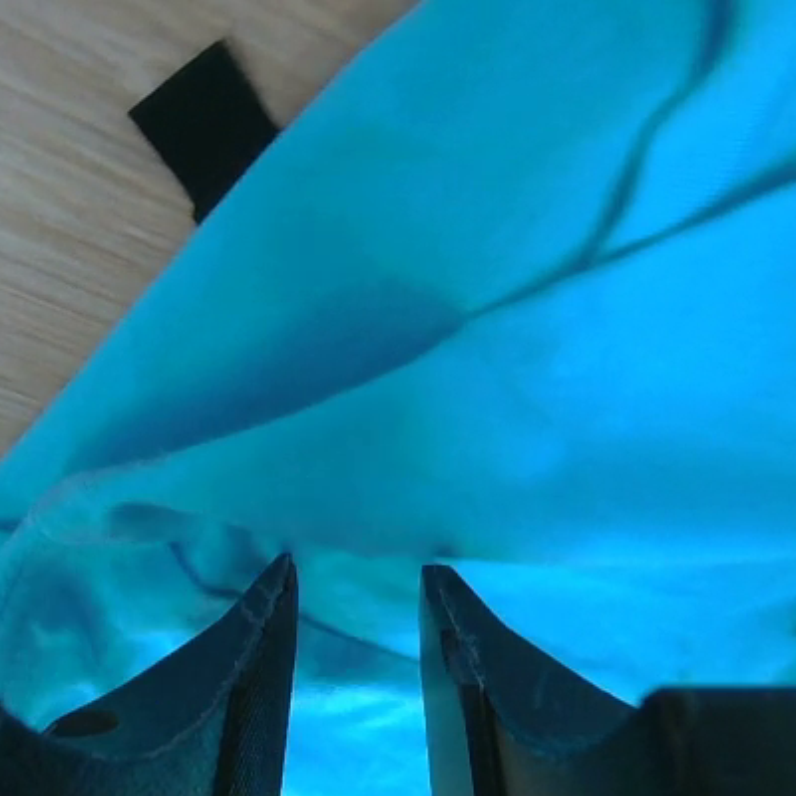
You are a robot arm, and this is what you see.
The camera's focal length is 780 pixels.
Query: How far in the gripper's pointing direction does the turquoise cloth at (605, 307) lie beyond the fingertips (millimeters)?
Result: 24
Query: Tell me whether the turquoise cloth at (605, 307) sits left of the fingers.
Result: no
